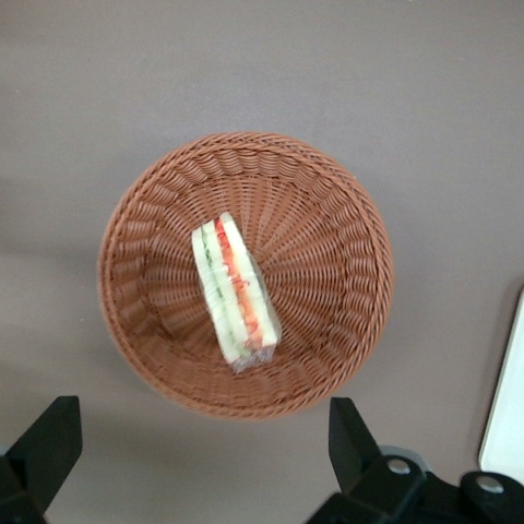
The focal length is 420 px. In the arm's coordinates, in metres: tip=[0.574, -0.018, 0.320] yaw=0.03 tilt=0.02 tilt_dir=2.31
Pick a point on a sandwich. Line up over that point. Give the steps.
Sandwich: pixel (234, 290)
Where the gripper would land: (227, 290)
Error right in the picture ≈ 0.006 m
Error up in the picture ≈ 0.000 m
Picture right, in the arm's axes = (cos(yaw), sin(yaw)) = (cos(0.03), sin(0.03)) = (1.000, 0.030)
Picture up, in the arm's axes = (-sin(yaw), cos(yaw)) = (-0.030, 1.000)
Move = error right * picture right + error up * picture up = 0.006 * (1.000, 0.030) + 0.000 * (-0.030, 1.000) = (0.006, 0.000) m
Target = tip + move = (0.574, -0.018) + (0.006, 0.000) = (0.580, -0.018) m
Distance to move = sqrt(0.006^2 + 0.000^2) = 0.006 m
Lined up already (within 0.02 m)? 0.006 < 0.02, so yes
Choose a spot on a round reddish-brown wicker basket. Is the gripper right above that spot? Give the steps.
Round reddish-brown wicker basket: pixel (139, 219)
Where the gripper would land: (227, 290)
Error right in the picture ≈ -0.090 m
Error up in the picture ≈ 0.061 m
Picture right, in the arm's axes = (cos(yaw), sin(yaw)) = (cos(0.03), sin(0.03)) = (1.000, 0.030)
Picture up, in the arm's axes = (-sin(yaw), cos(yaw)) = (-0.030, 1.000)
Move = error right * picture right + error up * picture up = -0.090 * (1.000, 0.030) + 0.061 * (-0.030, 1.000) = (-0.092, 0.058) m
Target = tip + move = (0.574, -0.018) + (-0.092, 0.058) = (0.482, 0.040) m
Distance to move = sqrt((-0.092)^2 + 0.058^2) = 0.109 m
Lined up (within 0.02 m)? 0.109 >= 0.02, so no
